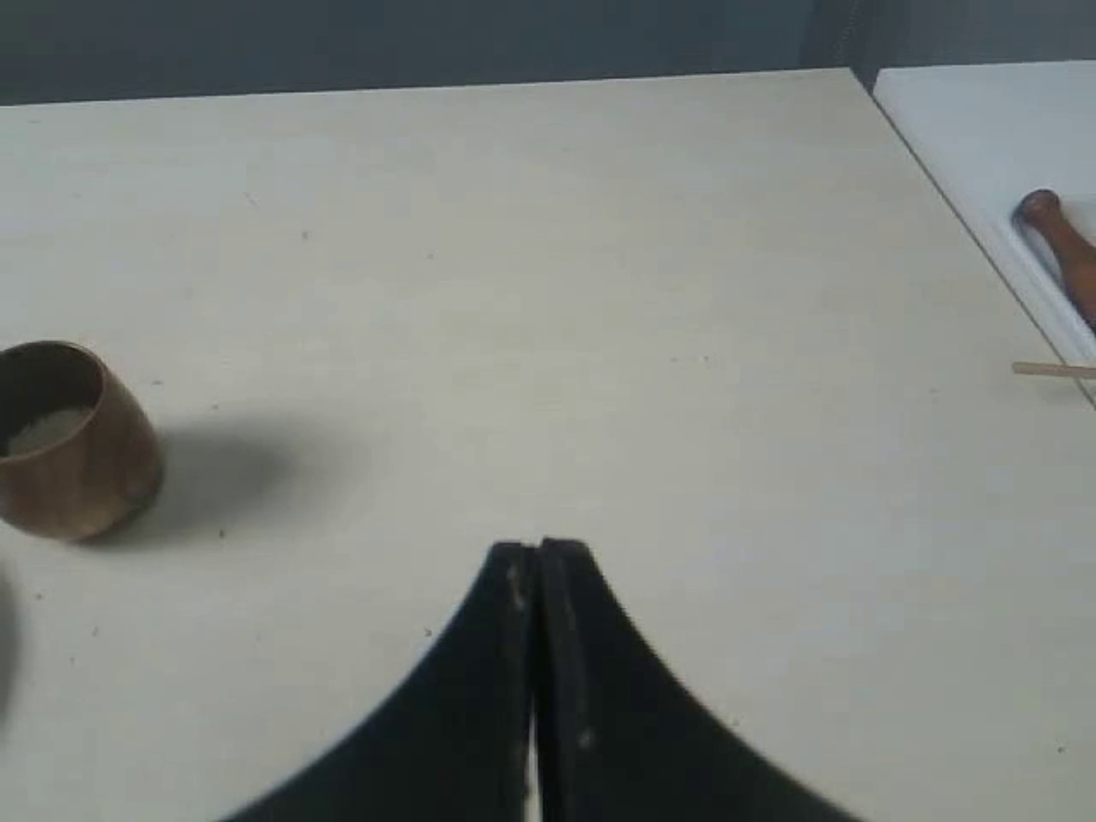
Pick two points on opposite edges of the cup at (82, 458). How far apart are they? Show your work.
Real span: about 8.7 cm
Edge pixels: (82, 348), (82, 540)
Span in pixels = 540 - 348 = 192 px
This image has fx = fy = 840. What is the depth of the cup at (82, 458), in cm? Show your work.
Distance from the camera = focal length * real span / span in pixels = 840 * 8.7 / 192 = 38.1 cm
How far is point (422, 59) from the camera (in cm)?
92.7
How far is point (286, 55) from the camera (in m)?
0.898
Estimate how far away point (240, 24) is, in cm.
86.7
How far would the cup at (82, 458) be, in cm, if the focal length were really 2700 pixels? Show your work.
Distance from the camera = focal length * real span / span in pixels = 2700 * 8.7 / 192 = 122.3 cm
